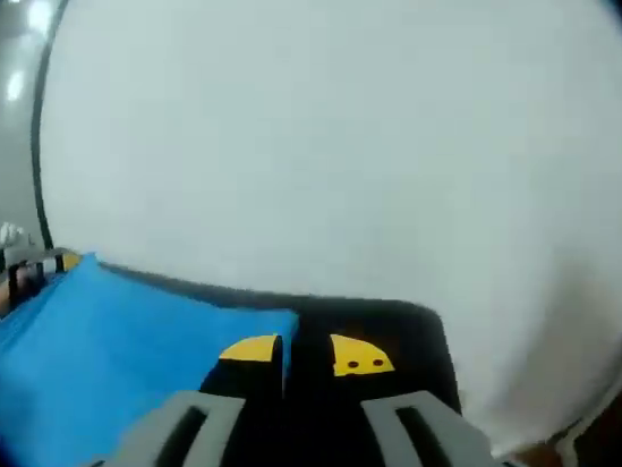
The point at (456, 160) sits 14.4 cm from the camera.
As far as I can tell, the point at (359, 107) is 15.2 cm from the camera.
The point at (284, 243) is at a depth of 20.7 cm.
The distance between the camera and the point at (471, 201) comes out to 15.0 cm.
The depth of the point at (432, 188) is 15.6 cm.
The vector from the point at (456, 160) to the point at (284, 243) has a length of 15.5 cm.
